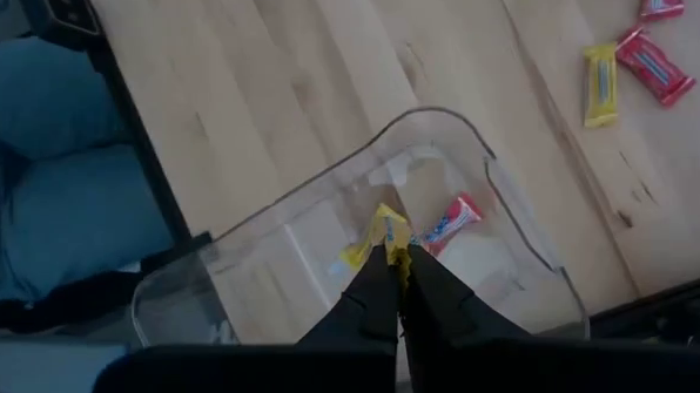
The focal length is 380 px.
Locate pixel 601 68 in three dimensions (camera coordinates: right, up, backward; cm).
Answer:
(18.5, 9.4, -27.6)

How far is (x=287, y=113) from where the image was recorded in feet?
1.11

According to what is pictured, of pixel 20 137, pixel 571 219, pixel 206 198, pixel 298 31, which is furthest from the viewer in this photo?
pixel 20 137

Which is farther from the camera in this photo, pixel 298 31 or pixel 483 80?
pixel 298 31

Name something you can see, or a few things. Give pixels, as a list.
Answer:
- yellow sweet (379, 231)

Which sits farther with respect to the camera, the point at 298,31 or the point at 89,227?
the point at 89,227

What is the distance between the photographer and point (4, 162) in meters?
0.60

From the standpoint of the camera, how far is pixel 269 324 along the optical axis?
0.35m

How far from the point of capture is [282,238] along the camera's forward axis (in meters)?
0.34

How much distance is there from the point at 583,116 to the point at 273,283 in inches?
11.52

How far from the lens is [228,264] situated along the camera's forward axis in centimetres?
35.7

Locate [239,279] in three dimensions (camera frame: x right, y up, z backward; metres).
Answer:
(-0.103, -0.077, -0.356)

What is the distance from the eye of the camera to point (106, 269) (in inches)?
26.82

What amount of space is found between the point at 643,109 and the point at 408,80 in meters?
0.18

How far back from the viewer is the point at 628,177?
0.29 metres

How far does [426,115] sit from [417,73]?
0.04m

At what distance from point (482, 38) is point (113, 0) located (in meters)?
0.34

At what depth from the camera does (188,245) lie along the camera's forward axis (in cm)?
35.8
